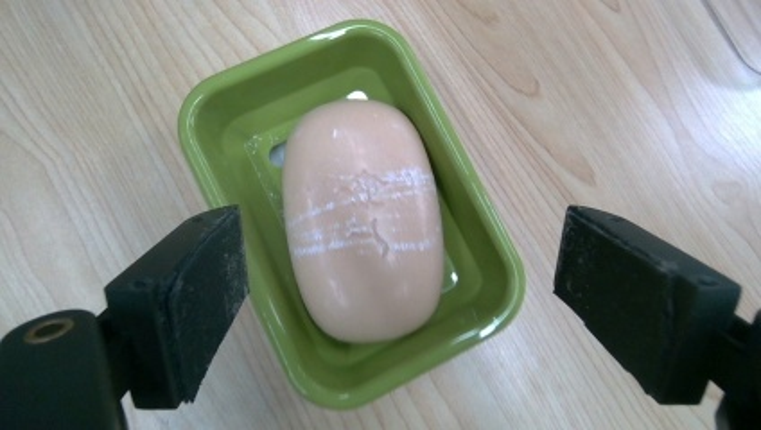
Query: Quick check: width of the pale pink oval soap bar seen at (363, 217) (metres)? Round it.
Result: About 0.05 metres
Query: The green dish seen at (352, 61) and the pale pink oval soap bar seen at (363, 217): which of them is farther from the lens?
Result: The green dish
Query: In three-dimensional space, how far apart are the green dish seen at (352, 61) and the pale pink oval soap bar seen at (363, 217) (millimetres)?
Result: About 74 millimetres
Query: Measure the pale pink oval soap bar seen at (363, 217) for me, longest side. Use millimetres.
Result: About 88 millimetres
